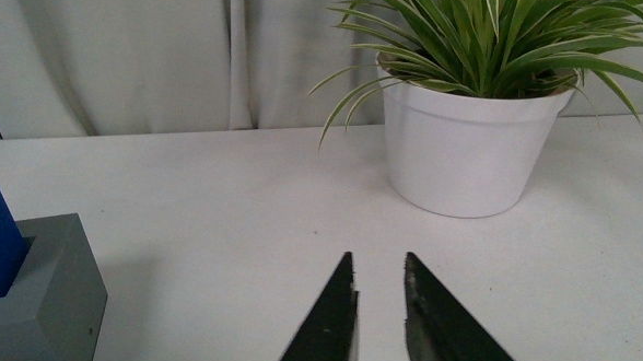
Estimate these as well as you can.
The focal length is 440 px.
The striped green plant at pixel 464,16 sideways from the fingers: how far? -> right by 9.6 cm
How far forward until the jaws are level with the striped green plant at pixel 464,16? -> about 28.6 cm
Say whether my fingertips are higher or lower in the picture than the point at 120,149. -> lower
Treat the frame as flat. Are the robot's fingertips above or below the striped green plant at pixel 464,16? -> below
